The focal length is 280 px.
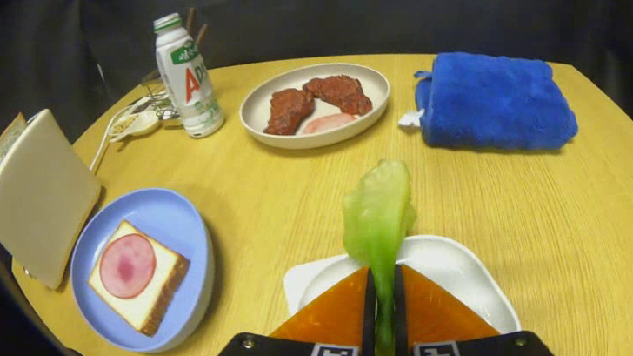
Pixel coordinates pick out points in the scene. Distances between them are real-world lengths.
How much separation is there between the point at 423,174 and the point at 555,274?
0.168 metres

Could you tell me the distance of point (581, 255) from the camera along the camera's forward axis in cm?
14.3

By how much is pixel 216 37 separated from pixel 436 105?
60.0 centimetres

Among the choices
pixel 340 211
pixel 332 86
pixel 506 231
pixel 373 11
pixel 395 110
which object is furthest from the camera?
pixel 373 11

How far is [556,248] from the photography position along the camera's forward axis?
159mm

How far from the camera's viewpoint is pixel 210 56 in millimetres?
633

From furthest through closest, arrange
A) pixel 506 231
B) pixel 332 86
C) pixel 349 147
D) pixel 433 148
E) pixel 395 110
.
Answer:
pixel 332 86, pixel 395 110, pixel 349 147, pixel 433 148, pixel 506 231

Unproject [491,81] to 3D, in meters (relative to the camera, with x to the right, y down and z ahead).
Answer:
(0.182, -0.117, 0.238)

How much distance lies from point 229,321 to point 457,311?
0.573 ft

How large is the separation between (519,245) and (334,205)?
0.169 meters

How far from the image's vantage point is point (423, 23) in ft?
1.570

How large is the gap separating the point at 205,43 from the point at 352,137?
0.550 m

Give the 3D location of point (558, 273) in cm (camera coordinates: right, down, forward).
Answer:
(17.6, 9.5, 14.2)

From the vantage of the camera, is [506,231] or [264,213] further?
[264,213]

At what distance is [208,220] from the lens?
0.902 feet

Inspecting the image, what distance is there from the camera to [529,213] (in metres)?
0.193

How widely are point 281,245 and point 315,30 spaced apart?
1.781 feet

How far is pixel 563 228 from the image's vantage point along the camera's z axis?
0.554ft

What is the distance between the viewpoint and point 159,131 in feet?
1.482

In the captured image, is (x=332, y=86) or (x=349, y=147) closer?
(x=349, y=147)

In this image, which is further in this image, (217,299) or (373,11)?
(373,11)

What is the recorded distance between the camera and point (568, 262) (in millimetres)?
145

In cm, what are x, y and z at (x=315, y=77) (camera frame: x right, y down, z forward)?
(-0.8, -19.0, 44.5)
